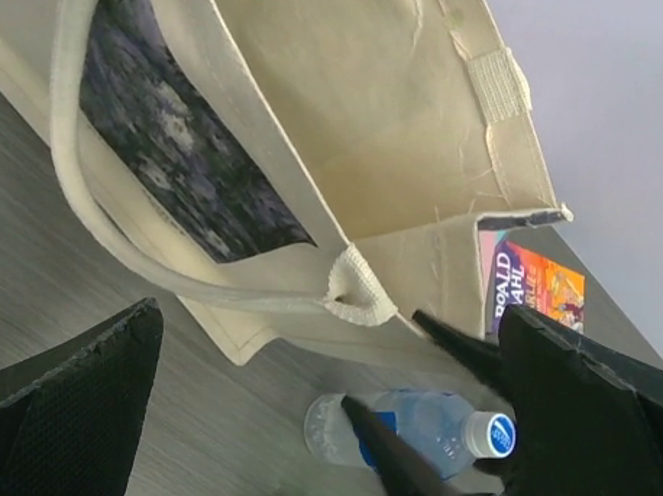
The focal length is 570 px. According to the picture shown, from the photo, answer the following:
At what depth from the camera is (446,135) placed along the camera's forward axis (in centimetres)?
36.1

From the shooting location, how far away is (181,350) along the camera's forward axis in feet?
1.578

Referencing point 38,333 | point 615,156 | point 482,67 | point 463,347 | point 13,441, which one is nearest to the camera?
point 13,441

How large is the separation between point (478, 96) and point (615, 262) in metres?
0.619

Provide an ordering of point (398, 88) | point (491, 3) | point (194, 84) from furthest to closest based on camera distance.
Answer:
point (491, 3) > point (398, 88) > point (194, 84)

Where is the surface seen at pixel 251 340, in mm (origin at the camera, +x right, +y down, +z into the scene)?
(-72, 83, 514)

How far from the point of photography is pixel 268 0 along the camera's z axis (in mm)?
424

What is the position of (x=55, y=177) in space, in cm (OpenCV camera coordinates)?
(-21.7, -5.6, 45.2)

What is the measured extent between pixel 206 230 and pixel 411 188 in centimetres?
14.7

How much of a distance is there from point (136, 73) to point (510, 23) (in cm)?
47.5

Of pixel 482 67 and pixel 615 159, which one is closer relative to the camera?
pixel 482 67

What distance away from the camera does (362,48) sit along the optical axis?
1.271 ft

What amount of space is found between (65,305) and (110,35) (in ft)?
0.722

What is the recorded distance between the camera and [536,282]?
0.763m

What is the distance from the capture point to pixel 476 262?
28.6 centimetres

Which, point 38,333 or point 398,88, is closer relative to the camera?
point 398,88

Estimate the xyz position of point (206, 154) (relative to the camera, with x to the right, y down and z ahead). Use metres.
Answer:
(-0.072, -0.054, 0.331)

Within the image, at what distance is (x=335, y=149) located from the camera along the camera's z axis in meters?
0.449

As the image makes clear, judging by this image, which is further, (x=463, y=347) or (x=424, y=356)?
(x=424, y=356)

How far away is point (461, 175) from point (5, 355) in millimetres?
340

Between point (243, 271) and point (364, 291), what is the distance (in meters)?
0.187

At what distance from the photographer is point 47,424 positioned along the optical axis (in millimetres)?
92

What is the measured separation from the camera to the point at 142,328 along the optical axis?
0.137 m
